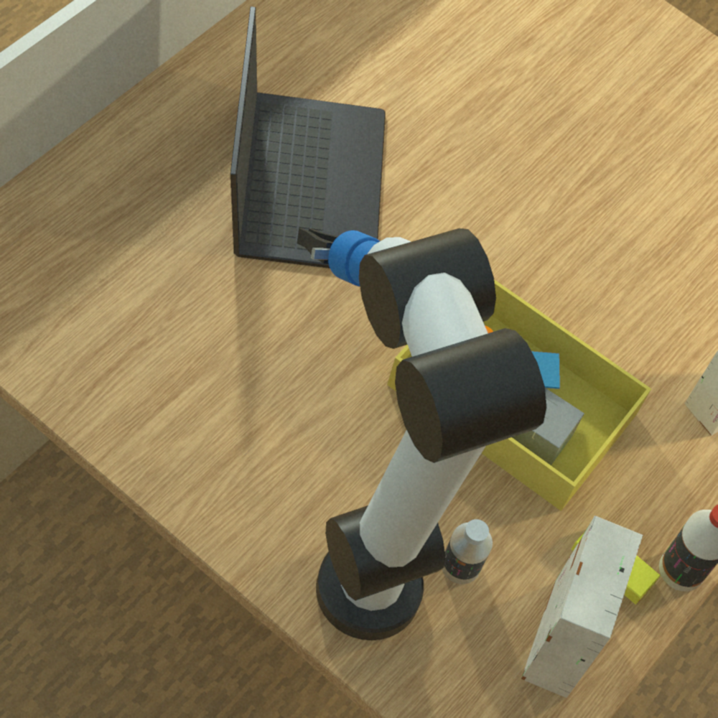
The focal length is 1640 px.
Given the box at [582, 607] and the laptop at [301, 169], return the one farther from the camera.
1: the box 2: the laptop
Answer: 2
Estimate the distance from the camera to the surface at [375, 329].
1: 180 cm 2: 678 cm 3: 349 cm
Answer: 1
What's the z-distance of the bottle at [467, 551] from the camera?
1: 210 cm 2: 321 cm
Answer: 1
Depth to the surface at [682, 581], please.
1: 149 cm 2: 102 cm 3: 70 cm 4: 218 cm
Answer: 4
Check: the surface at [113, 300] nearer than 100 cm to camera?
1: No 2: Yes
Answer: 1
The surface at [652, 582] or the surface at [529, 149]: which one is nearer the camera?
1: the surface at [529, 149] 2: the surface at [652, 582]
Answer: 2
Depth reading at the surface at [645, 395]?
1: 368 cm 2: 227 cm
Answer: 2
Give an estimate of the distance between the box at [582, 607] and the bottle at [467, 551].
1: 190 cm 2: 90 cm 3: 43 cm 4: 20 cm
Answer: 4
